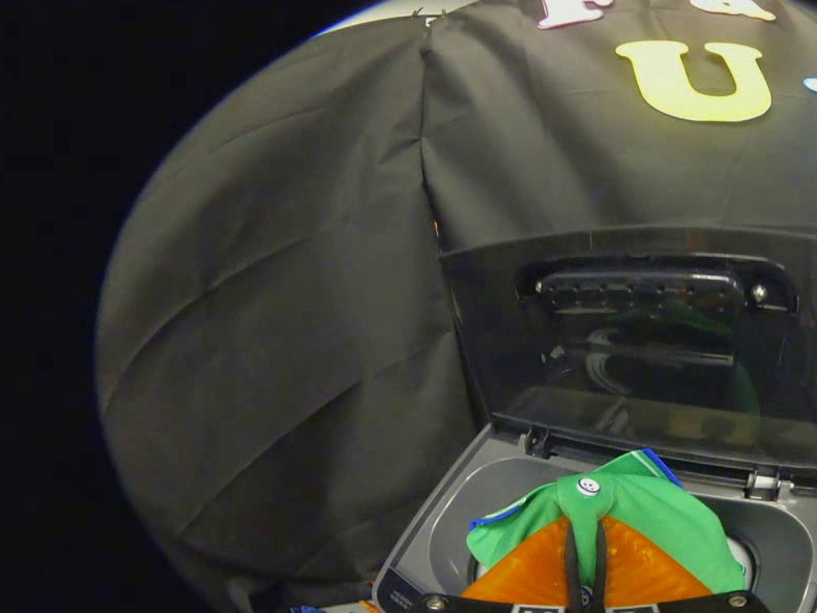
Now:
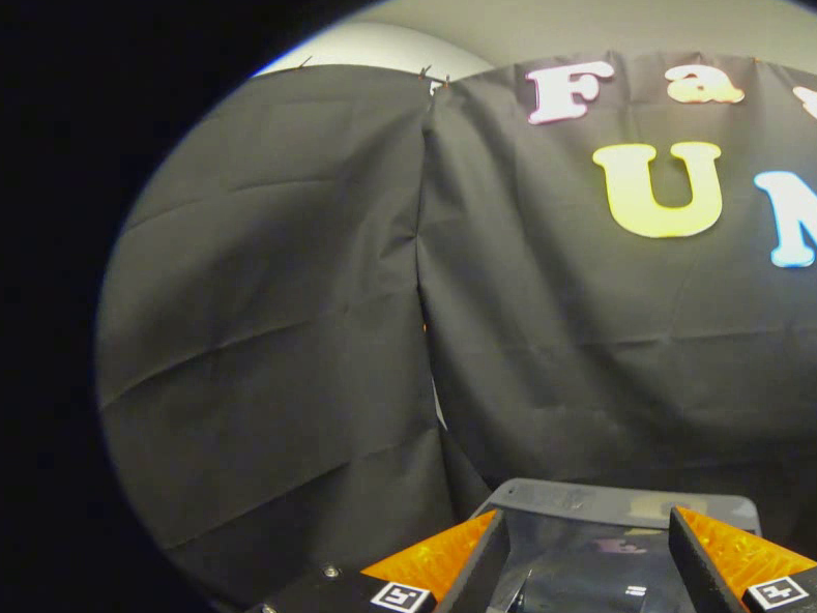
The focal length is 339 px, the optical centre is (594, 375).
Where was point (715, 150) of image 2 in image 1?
[754, 52]
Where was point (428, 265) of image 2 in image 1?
[434, 162]
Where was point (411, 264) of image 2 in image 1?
[416, 164]
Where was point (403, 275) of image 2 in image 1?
[407, 176]
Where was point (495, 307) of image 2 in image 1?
[514, 196]
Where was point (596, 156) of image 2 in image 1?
[620, 50]
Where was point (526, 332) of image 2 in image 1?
[551, 222]
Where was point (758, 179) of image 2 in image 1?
[807, 82]
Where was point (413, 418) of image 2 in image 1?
[427, 323]
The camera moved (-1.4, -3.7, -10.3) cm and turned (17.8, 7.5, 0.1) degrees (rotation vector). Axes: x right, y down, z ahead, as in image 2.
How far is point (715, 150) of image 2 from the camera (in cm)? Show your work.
In image 1: (754, 52)
Lens distortion: too large to triangulate
Estimated depth ~ 66.2 cm
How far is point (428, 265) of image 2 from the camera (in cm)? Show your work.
In image 1: (434, 162)
Lens distortion: too large to triangulate
Estimated depth ~ 73.1 cm
